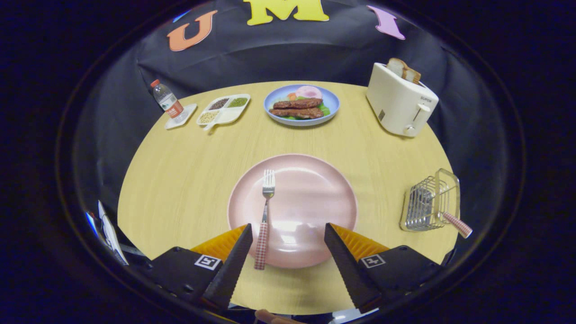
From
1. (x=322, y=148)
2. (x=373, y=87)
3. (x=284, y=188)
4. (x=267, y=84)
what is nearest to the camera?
(x=284, y=188)

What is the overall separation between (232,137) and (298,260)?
333 millimetres

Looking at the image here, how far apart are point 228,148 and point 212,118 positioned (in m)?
0.153

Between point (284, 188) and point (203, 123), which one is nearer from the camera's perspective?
point (284, 188)

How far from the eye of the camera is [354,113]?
37.4 centimetres

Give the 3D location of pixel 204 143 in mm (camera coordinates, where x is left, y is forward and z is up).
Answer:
(232, 332, 70)

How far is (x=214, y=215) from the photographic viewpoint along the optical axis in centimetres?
22.5

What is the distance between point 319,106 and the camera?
0.365 m

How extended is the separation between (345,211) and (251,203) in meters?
0.157

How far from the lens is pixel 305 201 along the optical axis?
23.3 centimetres

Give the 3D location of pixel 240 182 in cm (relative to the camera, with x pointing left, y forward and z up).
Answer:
(8.7, 23.1, -3.1)

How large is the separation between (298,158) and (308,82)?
0.454 m

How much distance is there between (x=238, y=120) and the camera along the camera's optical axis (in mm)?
372

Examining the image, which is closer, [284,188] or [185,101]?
[284,188]

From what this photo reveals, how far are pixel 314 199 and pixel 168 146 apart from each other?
0.477m

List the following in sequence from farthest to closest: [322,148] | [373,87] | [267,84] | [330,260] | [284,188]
[267,84] > [373,87] > [322,148] > [284,188] > [330,260]

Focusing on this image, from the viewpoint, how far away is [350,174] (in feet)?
0.864

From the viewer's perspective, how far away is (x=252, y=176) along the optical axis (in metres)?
0.247

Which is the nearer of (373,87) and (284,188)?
(284,188)

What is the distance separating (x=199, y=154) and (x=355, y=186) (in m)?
0.363

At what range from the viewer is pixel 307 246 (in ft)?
0.617

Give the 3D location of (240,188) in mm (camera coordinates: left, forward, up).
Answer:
(87, 232, -43)

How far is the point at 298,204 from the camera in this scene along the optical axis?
0.231 metres
